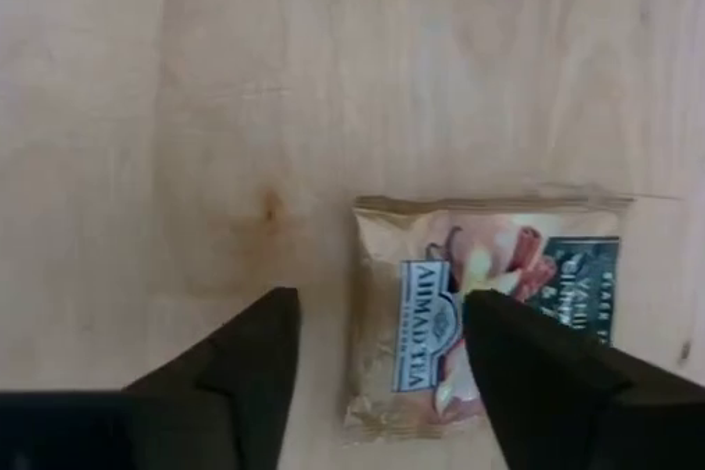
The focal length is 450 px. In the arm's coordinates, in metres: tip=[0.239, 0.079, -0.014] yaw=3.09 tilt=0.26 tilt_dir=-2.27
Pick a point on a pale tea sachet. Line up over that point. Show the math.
Pale tea sachet: at (424, 323)
Spot straight below the gripper: (381, 297)
Error right in the image ≈ 0.009 m
Error up in the image ≈ -0.005 m
Image right, in the arm's axes = (cos(yaw), sin(yaw)) = (cos(3.09), sin(3.09)) = (-0.999, 0.052)
Image up, in the arm's axes = (-sin(yaw), cos(yaw)) = (-0.052, -0.999)
Move = error right * image right + error up * image up = 0.009 * (-0.999, 0.052) + (-0.005) * (-0.052, -0.999) = (-0.009, 0.005) m
New position = tip + move = (0.239, 0.079) + (-0.009, 0.005) = (0.230, 0.084) m
Length of the move = sqrt((-0.009)^2 + 0.005^2) = 0.010 m
Lined up to begin with (within 0.02 m)? 0.010 < 0.02, so yes
